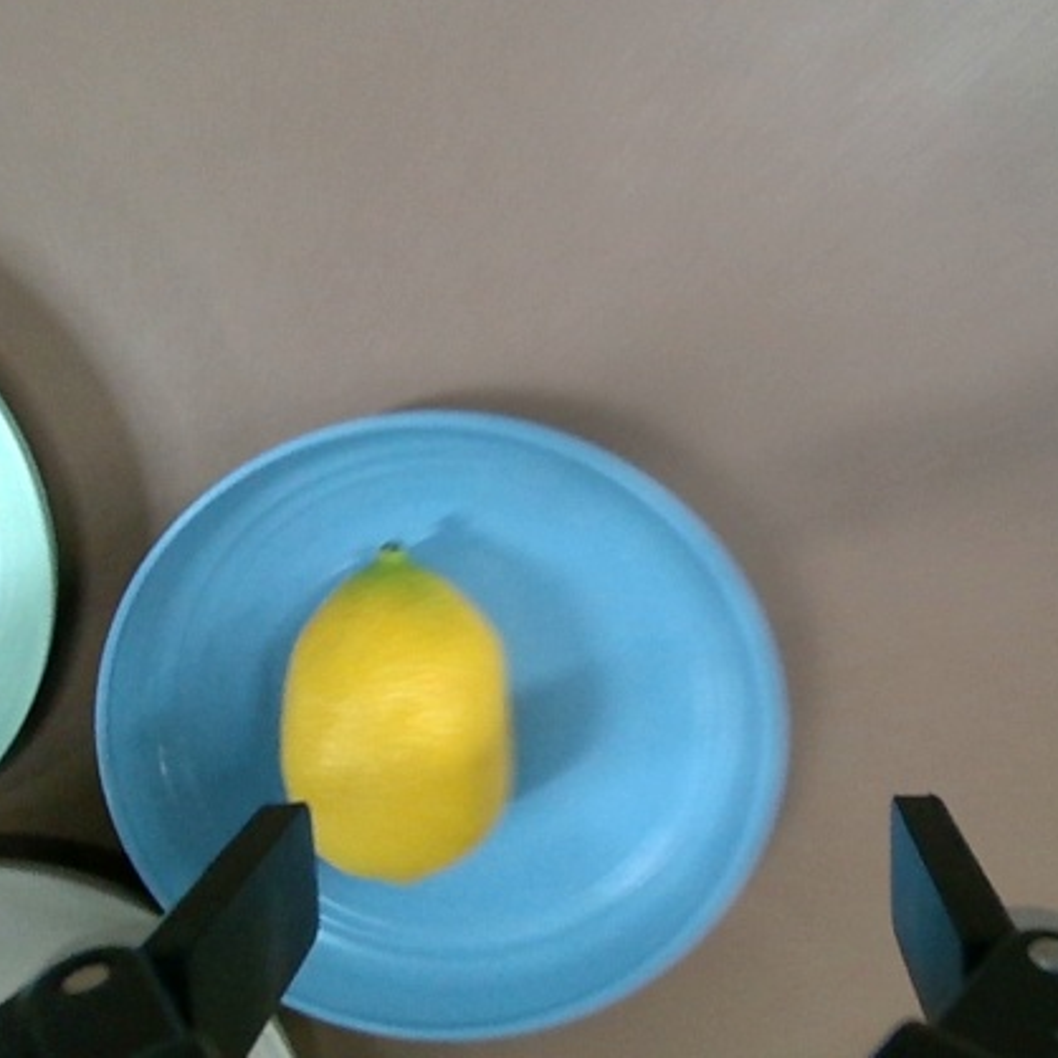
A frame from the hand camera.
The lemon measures 6 centimeters across.
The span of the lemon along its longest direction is 9 centimeters.
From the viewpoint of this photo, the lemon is 25 centimeters away.
